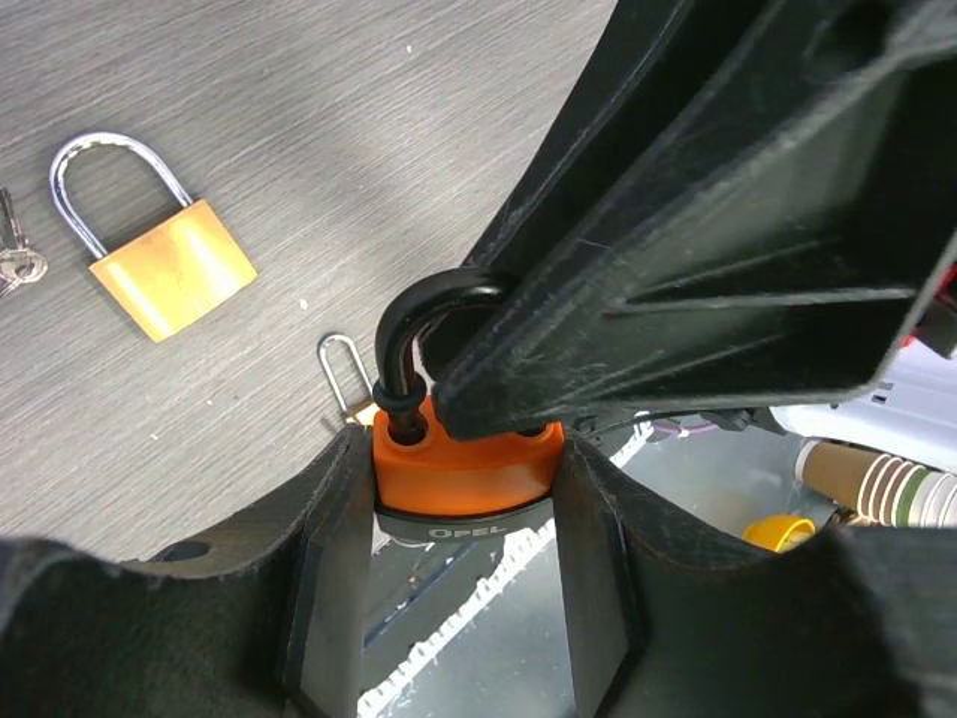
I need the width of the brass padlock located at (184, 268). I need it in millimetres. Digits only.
56

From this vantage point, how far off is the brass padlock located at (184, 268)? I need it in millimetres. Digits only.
306

